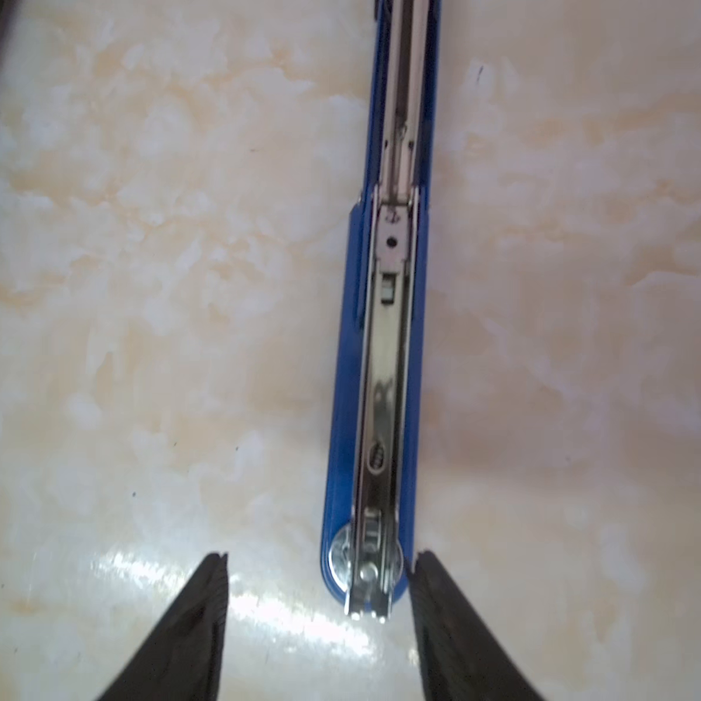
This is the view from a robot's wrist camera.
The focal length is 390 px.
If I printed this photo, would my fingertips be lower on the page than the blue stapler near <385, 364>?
Yes

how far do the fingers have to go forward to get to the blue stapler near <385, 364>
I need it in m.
0.060 metres

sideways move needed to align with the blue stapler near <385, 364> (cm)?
Right 2.5 centimetres

